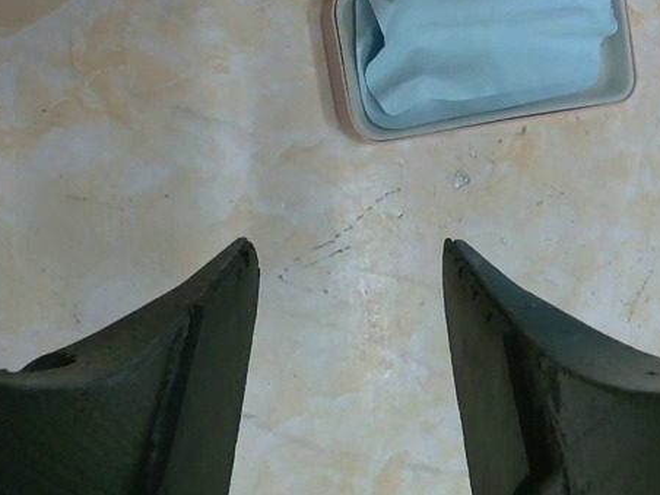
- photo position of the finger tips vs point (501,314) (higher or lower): higher
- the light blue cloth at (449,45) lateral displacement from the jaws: 45 millimeters to the right
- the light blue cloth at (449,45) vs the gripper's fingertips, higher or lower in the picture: higher
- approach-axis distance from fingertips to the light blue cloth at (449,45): 137 millimeters
